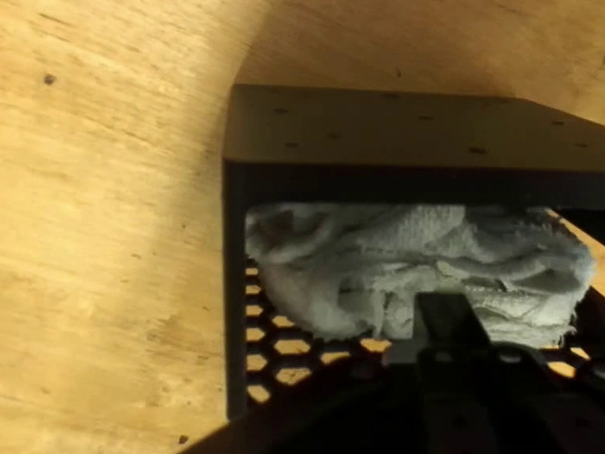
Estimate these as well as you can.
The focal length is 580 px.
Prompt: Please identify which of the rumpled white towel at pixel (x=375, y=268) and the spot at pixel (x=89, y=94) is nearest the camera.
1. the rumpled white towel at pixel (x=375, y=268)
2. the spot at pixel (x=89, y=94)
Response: 1

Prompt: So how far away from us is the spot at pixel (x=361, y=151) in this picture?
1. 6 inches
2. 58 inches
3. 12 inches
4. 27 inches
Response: 1

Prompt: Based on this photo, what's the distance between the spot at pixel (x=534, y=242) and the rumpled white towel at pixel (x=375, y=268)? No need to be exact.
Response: 2 inches

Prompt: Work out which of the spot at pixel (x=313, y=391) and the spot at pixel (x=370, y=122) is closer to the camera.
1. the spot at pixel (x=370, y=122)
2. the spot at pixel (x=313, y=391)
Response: 2

